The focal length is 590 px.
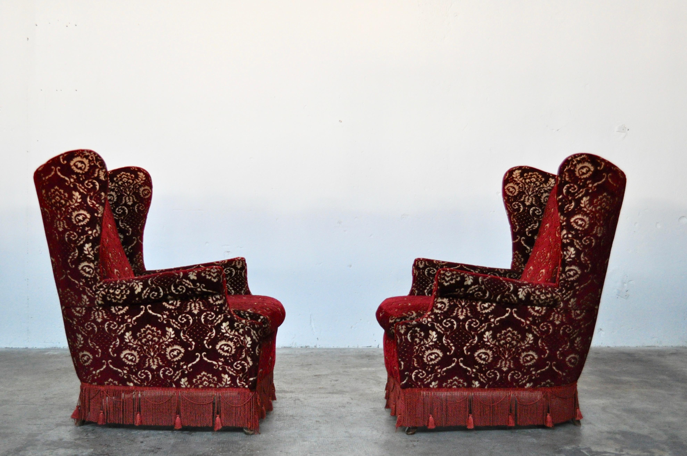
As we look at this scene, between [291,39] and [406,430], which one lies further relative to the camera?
[291,39]

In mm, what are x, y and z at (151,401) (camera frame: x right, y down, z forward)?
(-687, 622, 2129)

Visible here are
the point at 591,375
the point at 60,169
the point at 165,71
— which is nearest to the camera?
the point at 60,169

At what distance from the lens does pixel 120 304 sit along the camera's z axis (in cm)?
211

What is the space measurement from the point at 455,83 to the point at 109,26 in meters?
2.24

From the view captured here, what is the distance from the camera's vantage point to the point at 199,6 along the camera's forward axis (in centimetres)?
379

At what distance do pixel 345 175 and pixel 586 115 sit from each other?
165 cm

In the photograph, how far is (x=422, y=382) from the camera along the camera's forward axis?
213 cm

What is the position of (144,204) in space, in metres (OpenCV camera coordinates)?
(-0.91, -0.11, 2.73)

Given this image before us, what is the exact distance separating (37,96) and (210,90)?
42.8 inches

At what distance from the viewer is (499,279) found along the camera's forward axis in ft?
6.96

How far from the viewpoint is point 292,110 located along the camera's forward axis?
3834 mm

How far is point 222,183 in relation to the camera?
151 inches

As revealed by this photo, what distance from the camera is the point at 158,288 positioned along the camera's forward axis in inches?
82.0

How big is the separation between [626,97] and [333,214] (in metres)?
2.10

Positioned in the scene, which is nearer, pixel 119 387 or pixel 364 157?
pixel 119 387

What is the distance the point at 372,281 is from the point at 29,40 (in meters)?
2.66

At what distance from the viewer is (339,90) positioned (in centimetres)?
384

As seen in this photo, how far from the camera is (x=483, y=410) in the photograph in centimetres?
215

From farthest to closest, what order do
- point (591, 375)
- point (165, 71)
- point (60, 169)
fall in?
point (165, 71) > point (591, 375) > point (60, 169)

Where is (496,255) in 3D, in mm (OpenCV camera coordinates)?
(1010, 181, 3932)

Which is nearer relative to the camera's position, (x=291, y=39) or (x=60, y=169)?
(x=60, y=169)

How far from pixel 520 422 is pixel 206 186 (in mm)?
2459
